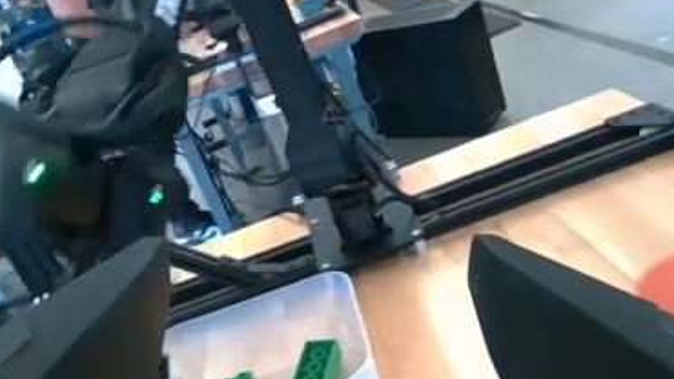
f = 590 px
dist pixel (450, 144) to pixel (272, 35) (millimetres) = 2062
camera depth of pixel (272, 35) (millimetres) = 565
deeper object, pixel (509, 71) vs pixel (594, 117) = pixel (509, 71)
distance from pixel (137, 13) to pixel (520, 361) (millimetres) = 329
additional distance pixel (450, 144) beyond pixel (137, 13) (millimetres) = 2203
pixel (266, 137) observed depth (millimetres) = 2673
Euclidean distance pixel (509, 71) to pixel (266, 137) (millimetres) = 1336
